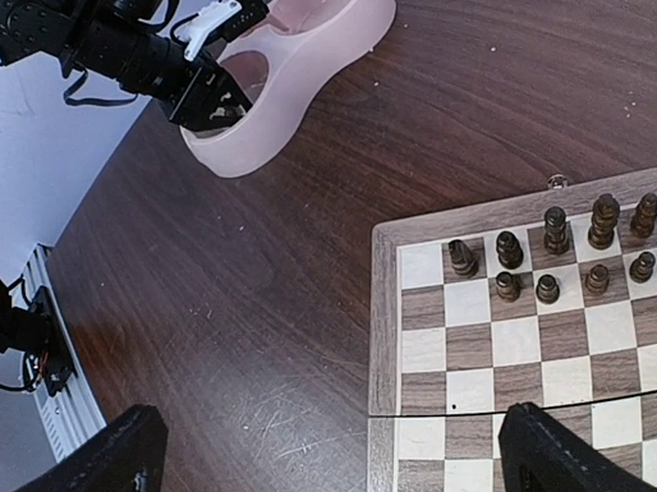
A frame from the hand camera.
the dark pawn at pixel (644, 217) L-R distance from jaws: right: 186 mm
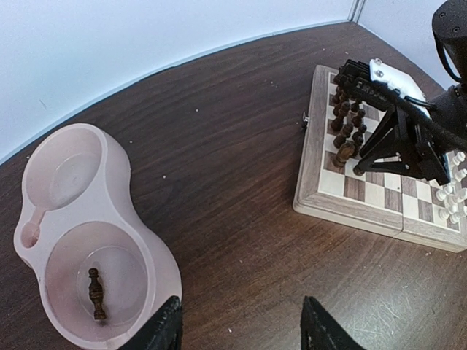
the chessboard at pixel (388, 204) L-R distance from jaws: right: 186 mm
